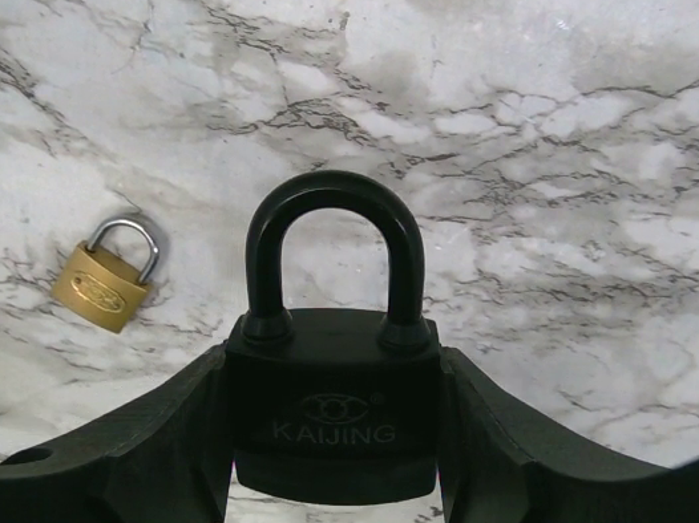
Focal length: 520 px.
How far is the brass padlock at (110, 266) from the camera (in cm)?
22.3
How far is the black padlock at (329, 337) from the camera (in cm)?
13.3
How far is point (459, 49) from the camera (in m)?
0.202
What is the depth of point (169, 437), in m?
0.088
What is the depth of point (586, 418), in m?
0.284
